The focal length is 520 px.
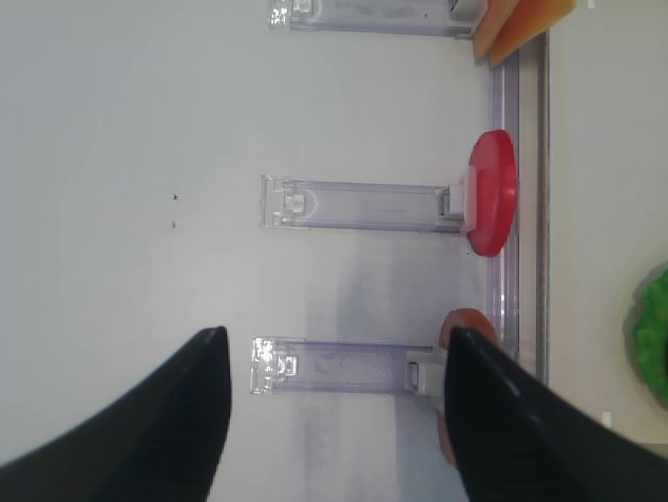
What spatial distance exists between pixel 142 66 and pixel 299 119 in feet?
0.403

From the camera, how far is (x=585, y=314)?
37.9 centimetres

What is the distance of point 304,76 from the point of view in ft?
1.262

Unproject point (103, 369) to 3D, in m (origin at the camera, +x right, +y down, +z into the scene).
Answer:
(-0.160, 0.082, 0.366)

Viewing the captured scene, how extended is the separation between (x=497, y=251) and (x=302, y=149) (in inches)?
6.16

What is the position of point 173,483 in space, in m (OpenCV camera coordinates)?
(-0.026, 0.037, 0.085)

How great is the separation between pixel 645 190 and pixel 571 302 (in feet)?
0.330

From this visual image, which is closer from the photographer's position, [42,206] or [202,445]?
[202,445]

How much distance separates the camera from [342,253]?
37.5cm

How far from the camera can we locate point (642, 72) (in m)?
0.391

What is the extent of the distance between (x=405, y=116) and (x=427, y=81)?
32 mm

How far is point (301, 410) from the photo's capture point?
1.206ft

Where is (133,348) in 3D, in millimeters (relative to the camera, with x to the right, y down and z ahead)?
(-140, 68, 367)

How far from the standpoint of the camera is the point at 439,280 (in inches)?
14.81

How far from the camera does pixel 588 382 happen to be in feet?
1.237

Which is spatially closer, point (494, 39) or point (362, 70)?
point (494, 39)

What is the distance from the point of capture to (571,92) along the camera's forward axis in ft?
1.278

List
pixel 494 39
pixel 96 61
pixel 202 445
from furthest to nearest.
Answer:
1. pixel 96 61
2. pixel 494 39
3. pixel 202 445

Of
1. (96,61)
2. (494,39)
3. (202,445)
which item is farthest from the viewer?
(96,61)

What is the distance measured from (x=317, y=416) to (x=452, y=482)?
0.339ft

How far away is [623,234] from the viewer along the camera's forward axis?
1.254ft

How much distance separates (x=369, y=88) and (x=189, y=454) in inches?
13.23

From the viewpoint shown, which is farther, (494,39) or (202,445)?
(494,39)
